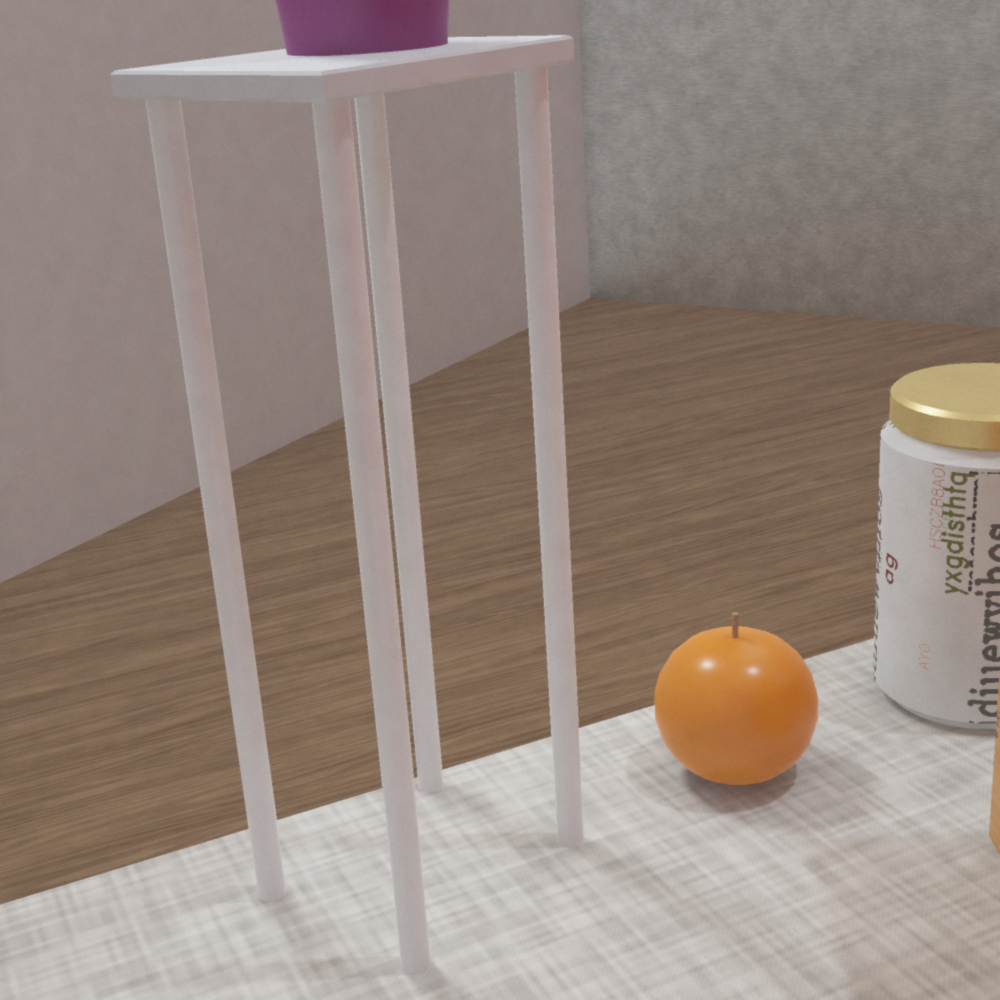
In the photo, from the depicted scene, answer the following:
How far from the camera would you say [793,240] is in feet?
13.524

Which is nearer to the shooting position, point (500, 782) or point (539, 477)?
point (539, 477)

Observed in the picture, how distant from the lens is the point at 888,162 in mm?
3914

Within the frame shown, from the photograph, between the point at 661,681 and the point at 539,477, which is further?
the point at 661,681

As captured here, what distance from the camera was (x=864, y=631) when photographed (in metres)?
2.287

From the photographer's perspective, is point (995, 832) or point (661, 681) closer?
point (995, 832)

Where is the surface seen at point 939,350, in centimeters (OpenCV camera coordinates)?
(111.5, -37.9, 373.6)

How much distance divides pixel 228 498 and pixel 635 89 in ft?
12.942

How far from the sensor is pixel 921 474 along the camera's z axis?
58.3 centimetres

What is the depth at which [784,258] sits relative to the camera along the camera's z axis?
4.153 meters

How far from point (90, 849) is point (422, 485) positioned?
1319 mm

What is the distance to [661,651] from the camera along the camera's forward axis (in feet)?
7.432

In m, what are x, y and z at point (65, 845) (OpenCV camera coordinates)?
(-0.550, 0.437, 1.863)

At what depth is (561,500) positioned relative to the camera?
1.649ft

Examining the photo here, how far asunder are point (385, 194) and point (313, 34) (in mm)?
84

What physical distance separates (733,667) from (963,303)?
3.616 meters

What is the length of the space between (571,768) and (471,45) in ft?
0.842

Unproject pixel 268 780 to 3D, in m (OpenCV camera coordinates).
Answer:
(-0.081, 0.098, 0.516)

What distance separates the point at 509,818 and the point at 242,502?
8.169 ft

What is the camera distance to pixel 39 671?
7.651 feet

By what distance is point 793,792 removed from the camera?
22.70 inches
